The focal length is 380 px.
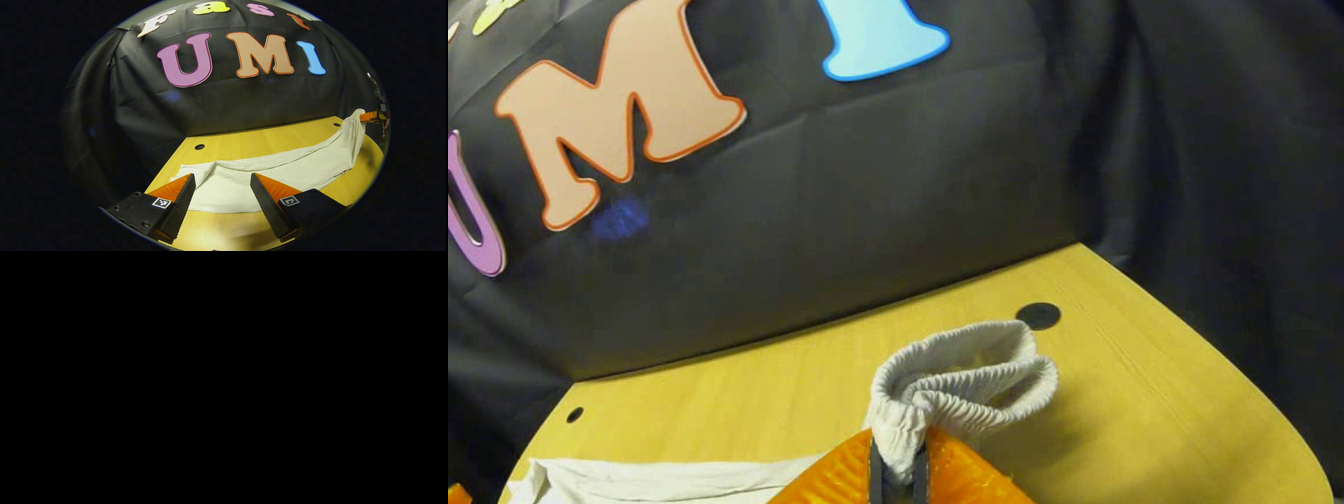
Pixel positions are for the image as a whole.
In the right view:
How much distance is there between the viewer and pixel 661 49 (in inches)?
13.76

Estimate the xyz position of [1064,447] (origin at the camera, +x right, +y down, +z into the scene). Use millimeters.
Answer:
(139, 178, 239)

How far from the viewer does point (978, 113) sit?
454 mm

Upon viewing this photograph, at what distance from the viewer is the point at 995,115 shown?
0.457 m

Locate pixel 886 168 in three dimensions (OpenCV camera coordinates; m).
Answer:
(-0.012, -0.123, 0.468)

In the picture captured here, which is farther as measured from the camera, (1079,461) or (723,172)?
(723,172)

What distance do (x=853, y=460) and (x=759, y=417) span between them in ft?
1.108

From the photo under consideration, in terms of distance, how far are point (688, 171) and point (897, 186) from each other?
0.286 m

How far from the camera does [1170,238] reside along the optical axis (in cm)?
56.2

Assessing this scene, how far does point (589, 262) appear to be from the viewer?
0.454m

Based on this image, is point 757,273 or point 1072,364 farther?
point 757,273

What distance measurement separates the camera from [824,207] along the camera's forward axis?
47.8cm

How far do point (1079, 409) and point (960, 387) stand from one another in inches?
8.01

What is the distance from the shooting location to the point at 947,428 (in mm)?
137

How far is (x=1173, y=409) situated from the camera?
0.734 feet

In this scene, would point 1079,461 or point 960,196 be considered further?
point 960,196

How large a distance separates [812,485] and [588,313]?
0.685m

